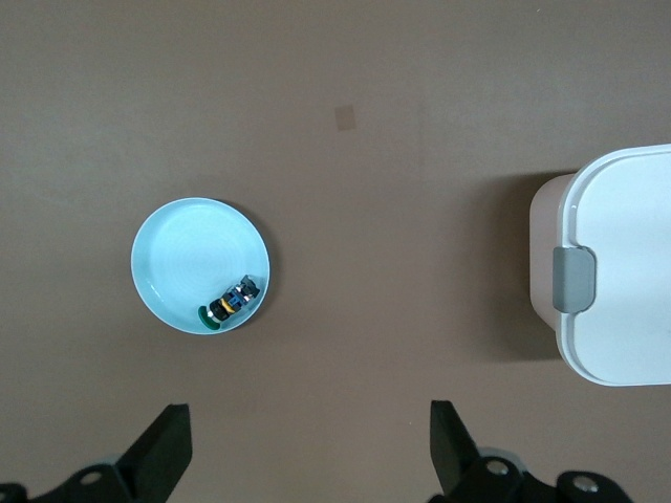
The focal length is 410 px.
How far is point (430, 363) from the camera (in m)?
0.567
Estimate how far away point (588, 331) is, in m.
0.398
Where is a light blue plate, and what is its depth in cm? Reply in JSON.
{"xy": [196, 245], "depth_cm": 54.6}
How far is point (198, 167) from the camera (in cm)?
52.9
